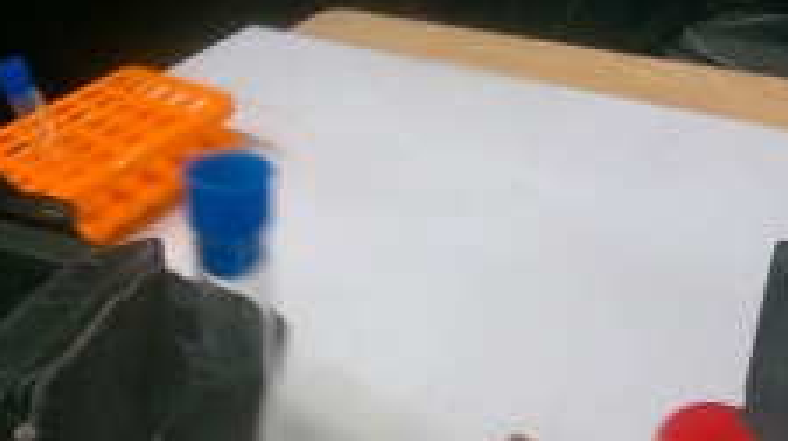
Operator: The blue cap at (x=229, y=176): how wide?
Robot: 13 millimetres
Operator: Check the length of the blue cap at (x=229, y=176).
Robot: 22 millimetres
